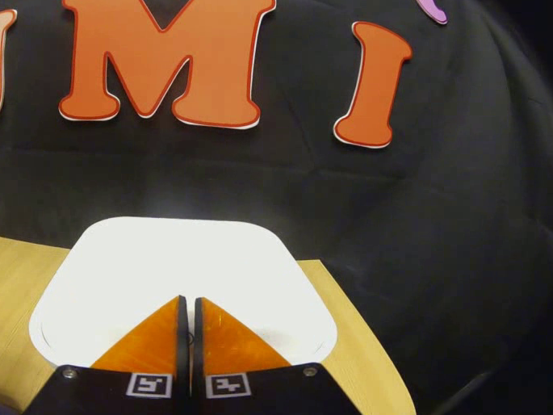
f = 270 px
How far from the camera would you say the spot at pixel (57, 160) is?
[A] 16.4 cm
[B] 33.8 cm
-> [B]
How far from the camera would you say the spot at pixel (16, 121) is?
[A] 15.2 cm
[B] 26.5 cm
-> [B]
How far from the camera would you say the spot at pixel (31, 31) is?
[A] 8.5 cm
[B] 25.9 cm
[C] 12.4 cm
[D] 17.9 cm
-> [D]
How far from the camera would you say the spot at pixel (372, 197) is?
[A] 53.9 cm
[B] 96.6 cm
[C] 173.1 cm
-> [A]
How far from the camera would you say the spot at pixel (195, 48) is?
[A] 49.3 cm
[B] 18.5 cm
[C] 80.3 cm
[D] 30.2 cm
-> [D]
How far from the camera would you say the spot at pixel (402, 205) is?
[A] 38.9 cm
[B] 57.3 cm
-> [B]
